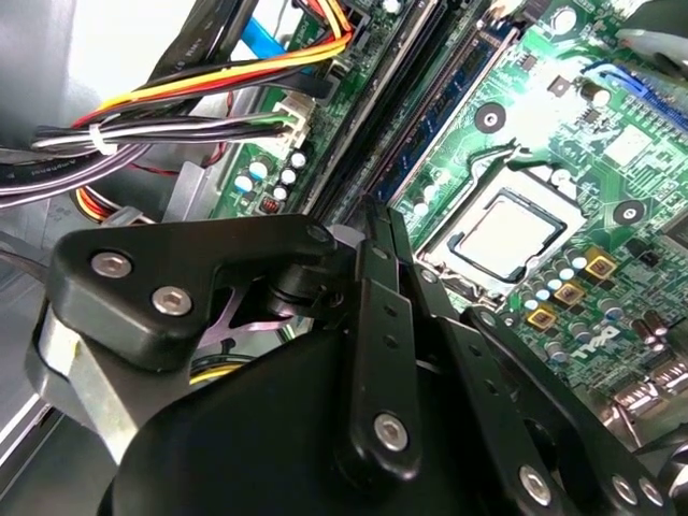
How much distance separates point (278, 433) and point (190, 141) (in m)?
0.099

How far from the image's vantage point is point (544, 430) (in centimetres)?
10.1

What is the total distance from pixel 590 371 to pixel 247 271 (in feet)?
0.705

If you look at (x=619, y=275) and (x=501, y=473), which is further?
(x=619, y=275)

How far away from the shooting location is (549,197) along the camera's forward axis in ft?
0.576

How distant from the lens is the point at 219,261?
9.0cm

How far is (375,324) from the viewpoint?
0.294 feet

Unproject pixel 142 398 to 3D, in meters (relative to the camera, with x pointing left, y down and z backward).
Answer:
(0.032, 0.023, -0.069)

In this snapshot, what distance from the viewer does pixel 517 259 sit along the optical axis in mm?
193

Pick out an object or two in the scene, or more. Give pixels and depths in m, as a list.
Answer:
- long narrow ram stick (458, 101): 0.161 m

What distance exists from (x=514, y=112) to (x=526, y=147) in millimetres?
16

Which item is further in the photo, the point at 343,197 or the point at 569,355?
the point at 569,355

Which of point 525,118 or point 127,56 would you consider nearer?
point 525,118

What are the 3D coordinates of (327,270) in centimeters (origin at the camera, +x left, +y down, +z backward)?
(0.4, 0.4, -11.6)

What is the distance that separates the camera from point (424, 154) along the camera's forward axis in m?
0.173

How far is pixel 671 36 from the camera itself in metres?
0.099

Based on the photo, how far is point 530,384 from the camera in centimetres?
10.7
